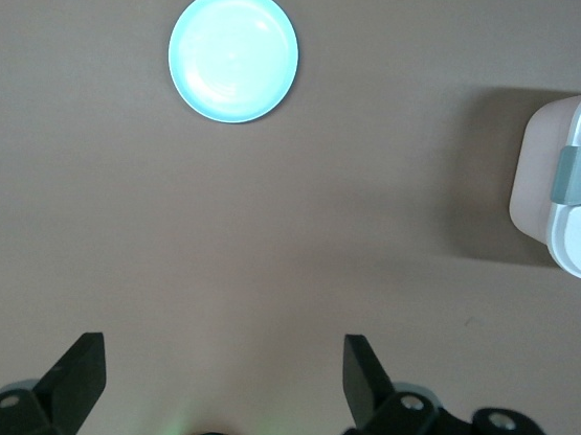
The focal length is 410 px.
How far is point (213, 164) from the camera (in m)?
0.62
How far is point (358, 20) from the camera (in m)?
0.57
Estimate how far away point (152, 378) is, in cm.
69.6
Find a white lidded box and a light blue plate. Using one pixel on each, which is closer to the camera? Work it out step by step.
White lidded box: pixel (555, 184), depth ≈ 45.7 cm
Light blue plate: pixel (233, 54), depth ≈ 58.5 cm
Comparison: 45.7 < 58.5
Closer to the camera: white lidded box
